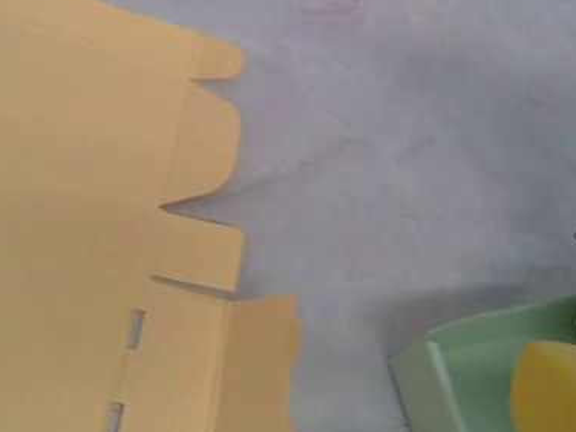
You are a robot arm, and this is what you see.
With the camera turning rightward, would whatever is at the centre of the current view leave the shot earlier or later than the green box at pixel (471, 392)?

earlier

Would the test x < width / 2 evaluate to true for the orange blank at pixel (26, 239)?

yes

